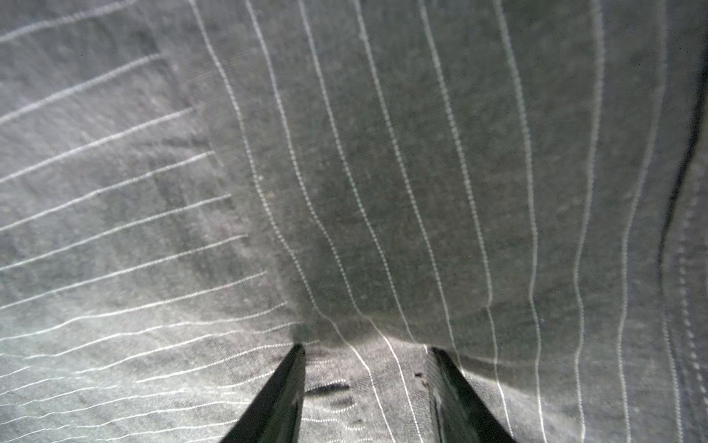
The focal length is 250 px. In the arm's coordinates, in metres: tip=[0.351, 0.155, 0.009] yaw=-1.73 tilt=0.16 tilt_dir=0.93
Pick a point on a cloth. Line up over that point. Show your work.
Cloth: at (370, 180)
Where the gripper would land: (361, 351)
Gap right in the picture ≈ 0.003 m
Gap up in the picture ≈ 0.065 m
Picture right, in the arm's axes = (cos(yaw), sin(yaw)) = (cos(-1.73), sin(-1.73)) = (-0.159, -0.987)
Picture up, in the arm's axes = (-sin(yaw), cos(yaw)) = (0.987, -0.159)
Move = gap right × picture right + gap up × picture up = 0.003 × (-0.159, -0.987) + 0.065 × (0.987, -0.159) = (0.064, -0.013) m
New position = tip + move = (0.351, 0.155) + (0.064, -0.013) = (0.415, 0.142) m
Distance to move = √(0.064² + (-0.013)²) = 0.065 m
Lined up already (within 0.02 m)? 0.065 ≥ 0.02, so no
